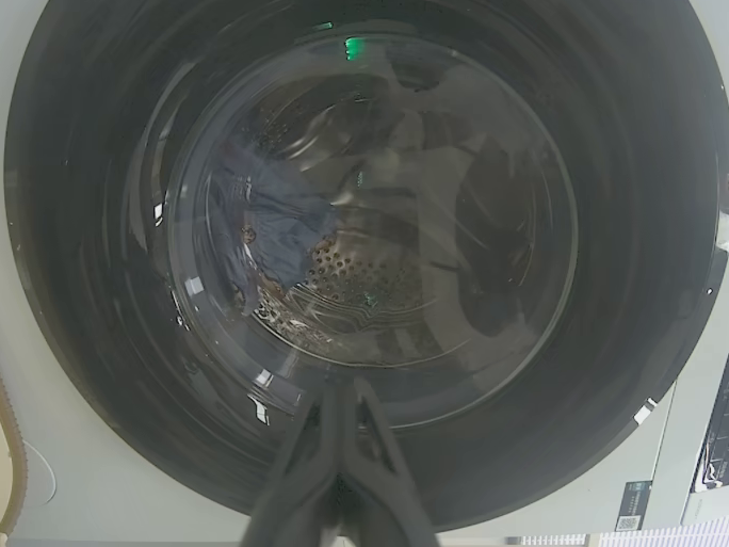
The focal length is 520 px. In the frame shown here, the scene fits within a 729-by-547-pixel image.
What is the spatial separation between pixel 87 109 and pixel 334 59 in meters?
0.16

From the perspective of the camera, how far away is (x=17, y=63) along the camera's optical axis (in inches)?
13.91

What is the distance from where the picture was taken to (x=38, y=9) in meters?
0.34

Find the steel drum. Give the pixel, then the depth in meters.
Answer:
(354, 268), 0.450 meters

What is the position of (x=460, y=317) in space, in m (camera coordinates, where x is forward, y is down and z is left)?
(0.428, 0.037, -0.079)

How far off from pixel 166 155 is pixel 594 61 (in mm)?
280

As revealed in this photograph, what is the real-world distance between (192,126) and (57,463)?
352mm

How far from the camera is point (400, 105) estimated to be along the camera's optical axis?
38.0 centimetres

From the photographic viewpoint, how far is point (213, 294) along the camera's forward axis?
1.477 feet

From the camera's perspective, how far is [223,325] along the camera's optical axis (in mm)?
445

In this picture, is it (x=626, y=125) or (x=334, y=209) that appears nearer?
(x=626, y=125)

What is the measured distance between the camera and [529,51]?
333 millimetres

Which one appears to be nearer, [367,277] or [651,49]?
[651,49]

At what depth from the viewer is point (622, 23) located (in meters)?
0.30

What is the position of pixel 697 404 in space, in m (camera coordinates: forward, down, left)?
(0.429, 0.110, -0.280)

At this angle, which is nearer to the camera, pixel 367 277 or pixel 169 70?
pixel 169 70

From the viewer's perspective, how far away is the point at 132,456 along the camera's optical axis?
471mm

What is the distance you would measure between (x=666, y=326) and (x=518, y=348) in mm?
104
